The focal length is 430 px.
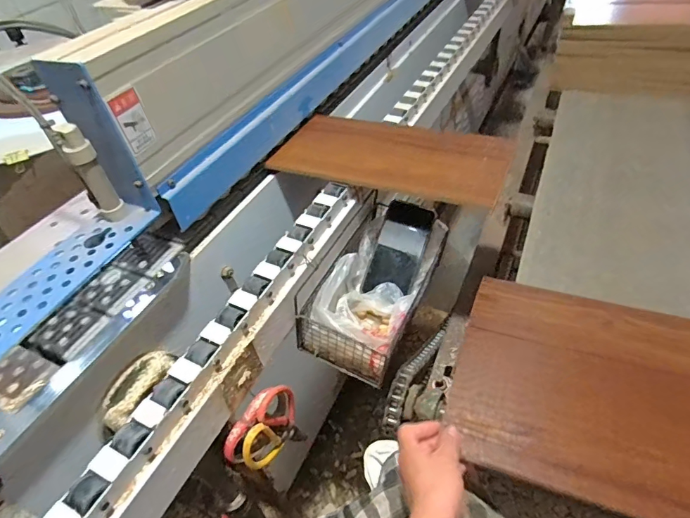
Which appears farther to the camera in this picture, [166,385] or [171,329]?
[171,329]

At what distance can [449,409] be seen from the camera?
51.2cm

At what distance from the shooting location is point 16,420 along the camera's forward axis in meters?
0.424

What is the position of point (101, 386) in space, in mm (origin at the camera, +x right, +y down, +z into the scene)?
(-276, 144, 491)

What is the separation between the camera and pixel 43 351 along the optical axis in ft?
1.582

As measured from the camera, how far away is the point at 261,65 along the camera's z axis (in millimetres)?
702

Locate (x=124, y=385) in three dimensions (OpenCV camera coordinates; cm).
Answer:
(-26.4, 15.1, 51.6)

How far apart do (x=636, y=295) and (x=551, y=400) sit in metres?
0.358

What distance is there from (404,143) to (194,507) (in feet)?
3.783

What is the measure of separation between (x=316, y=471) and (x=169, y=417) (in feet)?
3.109

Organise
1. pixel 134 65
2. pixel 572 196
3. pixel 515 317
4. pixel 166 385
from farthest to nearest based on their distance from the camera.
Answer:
pixel 572 196, pixel 515 317, pixel 134 65, pixel 166 385

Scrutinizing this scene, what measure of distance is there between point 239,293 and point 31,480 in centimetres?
27.9

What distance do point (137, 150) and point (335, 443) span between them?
42.15 inches

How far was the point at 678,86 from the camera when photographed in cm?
136.3

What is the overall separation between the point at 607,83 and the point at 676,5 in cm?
27.7

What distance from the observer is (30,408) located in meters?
0.432

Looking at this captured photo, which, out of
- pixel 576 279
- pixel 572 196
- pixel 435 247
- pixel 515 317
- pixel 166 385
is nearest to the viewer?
pixel 166 385

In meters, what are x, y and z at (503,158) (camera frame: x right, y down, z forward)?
(0.227, -0.145, 0.620)

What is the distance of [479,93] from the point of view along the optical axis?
207.6cm

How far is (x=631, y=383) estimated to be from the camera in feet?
1.679

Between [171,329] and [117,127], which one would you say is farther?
[171,329]

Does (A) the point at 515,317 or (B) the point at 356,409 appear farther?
(B) the point at 356,409

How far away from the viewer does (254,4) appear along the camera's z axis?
0.624 m
